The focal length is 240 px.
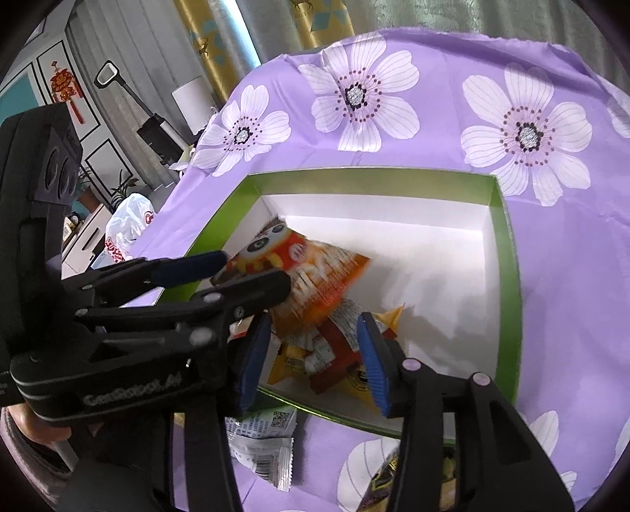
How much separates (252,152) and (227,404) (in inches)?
20.63

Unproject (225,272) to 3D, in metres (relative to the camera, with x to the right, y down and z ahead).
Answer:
(-0.062, 0.010, 0.158)

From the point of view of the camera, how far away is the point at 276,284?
0.371 ft

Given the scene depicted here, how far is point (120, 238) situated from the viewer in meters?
0.61

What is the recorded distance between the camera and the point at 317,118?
1.397 feet

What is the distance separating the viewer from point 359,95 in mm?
352

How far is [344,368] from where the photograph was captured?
0.14m

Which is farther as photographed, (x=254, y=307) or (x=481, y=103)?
(x=481, y=103)

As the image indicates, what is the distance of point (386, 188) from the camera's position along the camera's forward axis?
223mm

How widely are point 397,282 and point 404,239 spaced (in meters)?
0.05

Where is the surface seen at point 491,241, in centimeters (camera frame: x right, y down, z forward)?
(15.7, -1.4, 17.4)

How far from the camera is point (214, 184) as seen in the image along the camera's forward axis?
449 mm

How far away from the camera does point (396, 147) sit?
14.80 inches

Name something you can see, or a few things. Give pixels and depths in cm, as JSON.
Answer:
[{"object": "orange packet", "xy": [310, 275], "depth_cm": 14.9}, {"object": "white plastic bag", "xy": [130, 224], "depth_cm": 64.0}, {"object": "yellow packet", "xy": [287, 366], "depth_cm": 16.7}]

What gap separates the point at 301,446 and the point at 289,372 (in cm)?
6.4

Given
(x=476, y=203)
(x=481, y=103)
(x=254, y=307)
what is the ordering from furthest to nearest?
(x=481, y=103) → (x=476, y=203) → (x=254, y=307)

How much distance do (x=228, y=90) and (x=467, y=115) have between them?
107.2 cm

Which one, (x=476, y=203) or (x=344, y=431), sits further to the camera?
(x=476, y=203)
